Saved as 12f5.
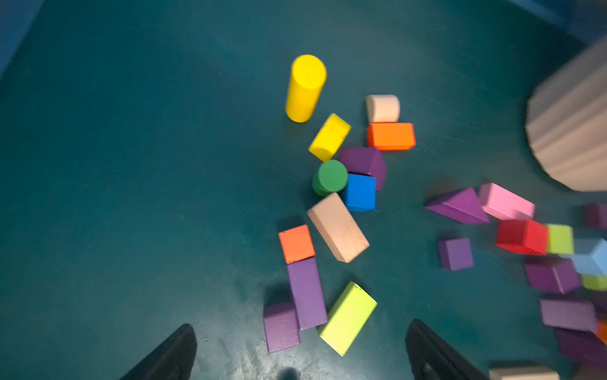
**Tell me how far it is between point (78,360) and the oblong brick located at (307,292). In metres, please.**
Straight line: 0.209m.

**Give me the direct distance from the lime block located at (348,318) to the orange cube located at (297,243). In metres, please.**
I'd say 0.084m.

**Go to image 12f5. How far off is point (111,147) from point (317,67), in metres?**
approx 0.210m

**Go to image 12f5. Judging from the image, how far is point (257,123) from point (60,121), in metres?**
That's roughly 0.185m.

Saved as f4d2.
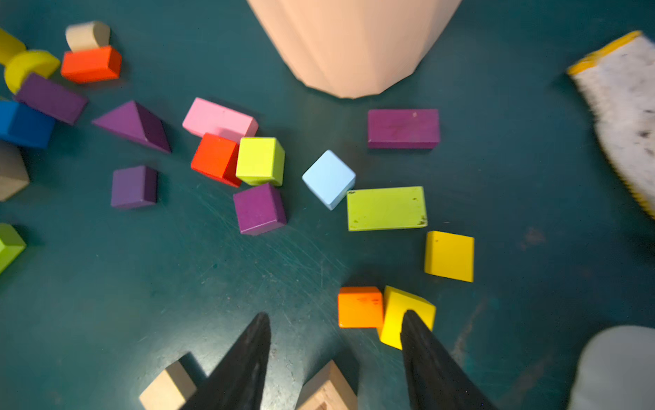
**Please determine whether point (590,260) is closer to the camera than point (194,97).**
Yes.

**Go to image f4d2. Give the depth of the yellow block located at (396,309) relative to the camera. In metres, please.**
It's 0.158m away.

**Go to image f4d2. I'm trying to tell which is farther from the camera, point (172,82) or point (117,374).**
Point (172,82) is further away.

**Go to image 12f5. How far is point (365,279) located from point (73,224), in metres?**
0.289m or so.

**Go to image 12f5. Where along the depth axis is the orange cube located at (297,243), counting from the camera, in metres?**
That's 0.210m.

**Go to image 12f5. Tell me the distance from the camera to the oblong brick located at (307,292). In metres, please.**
Its depth is about 0.205m.

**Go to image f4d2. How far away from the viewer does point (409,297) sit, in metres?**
Estimated at 0.159m.

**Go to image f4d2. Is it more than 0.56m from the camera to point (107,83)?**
No.

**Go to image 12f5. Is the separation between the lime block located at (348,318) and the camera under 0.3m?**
Yes.

